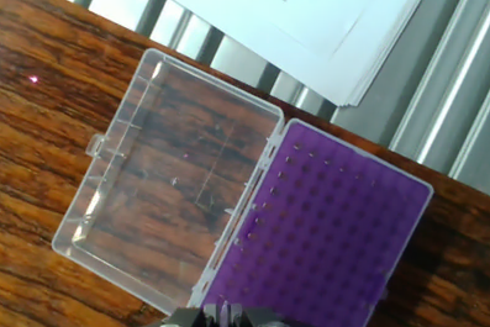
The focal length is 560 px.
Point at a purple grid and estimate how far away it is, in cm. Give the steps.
Position in the image: (326, 227)
Edges: (250, 211), (388, 278)
Span in pixels = √((388 − 250)² + (278 − 211)²) = 153 px
Actual span ≈ 7.9 cm
Distance = focal length × actual span ÷ span in pixels = 560 × 7.9 ÷ 153 = 28.9 cm
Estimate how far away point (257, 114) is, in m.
0.330
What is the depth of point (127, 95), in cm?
31.4
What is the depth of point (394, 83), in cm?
33.5
